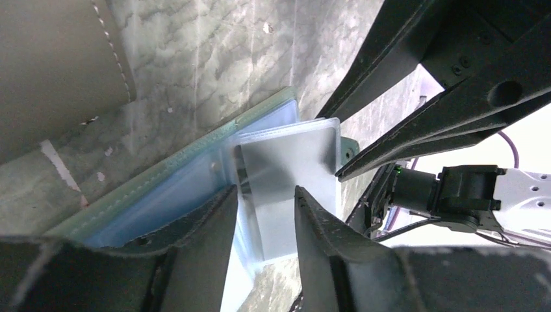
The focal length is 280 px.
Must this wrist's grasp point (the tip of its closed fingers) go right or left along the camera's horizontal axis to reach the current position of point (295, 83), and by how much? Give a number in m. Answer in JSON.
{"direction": "right", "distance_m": 0.020}

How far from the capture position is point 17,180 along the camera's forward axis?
8.0 cm

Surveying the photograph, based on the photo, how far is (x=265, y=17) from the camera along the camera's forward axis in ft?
0.498

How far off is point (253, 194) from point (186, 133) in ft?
0.167

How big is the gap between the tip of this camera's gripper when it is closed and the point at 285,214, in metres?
0.026

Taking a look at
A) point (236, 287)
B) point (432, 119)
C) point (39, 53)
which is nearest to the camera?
point (39, 53)

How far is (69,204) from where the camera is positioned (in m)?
0.091

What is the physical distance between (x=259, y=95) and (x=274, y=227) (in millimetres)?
79

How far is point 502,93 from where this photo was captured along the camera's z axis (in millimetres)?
97

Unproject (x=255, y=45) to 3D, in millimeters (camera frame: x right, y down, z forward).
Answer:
(-11, -60, 149)

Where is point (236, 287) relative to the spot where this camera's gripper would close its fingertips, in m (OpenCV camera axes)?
(-0.018, 0.062, 0.022)

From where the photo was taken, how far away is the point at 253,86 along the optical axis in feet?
0.506

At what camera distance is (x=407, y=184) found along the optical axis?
418 millimetres

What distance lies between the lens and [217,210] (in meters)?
0.105

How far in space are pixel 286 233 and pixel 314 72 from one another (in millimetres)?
116

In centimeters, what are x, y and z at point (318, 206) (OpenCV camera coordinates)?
(1.7, 1.9, 11.0)

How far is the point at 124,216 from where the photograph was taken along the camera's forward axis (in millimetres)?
105

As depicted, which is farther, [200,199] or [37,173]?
[200,199]

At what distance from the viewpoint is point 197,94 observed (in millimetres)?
125

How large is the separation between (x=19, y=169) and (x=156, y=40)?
61mm

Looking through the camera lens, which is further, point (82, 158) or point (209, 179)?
point (209, 179)

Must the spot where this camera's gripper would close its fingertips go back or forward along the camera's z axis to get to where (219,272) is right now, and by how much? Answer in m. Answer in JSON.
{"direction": "back", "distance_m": 0.041}

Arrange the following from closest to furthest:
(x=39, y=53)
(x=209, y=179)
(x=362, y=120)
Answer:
(x=39, y=53) → (x=209, y=179) → (x=362, y=120)

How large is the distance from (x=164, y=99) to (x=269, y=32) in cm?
7.7

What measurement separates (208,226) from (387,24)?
0.358 feet

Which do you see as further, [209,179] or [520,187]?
[520,187]

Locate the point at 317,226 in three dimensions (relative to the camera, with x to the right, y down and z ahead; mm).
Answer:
(14, 22, 89)
